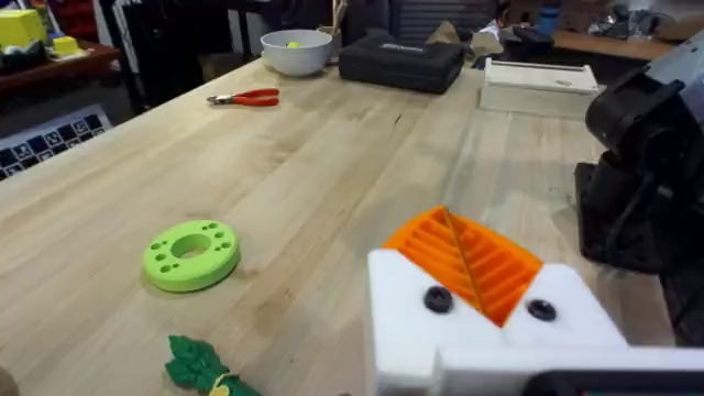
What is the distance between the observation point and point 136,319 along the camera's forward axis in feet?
1.146

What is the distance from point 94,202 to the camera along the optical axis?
1.608 ft

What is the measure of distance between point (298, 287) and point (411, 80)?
0.549m

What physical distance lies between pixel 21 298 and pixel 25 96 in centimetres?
357.8

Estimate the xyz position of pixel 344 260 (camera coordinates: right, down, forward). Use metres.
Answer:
(-0.004, 0.059, 0.411)

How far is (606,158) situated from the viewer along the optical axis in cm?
43.5

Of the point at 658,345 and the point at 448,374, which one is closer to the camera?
the point at 448,374

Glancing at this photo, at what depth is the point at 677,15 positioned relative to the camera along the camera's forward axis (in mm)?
1627

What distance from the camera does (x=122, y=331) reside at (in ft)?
1.112

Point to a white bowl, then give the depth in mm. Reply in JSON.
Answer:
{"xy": [297, 50], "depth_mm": 801}

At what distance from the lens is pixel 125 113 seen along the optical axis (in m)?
2.792

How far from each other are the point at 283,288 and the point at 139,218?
21.1 centimetres

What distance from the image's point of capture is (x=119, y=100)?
9.867 ft

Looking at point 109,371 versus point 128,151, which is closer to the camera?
point 109,371

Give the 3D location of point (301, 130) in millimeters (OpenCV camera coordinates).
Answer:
(-77, -118, 656)

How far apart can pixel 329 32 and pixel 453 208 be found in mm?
628

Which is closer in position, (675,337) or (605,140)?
(675,337)

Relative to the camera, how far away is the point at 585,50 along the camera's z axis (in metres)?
1.578
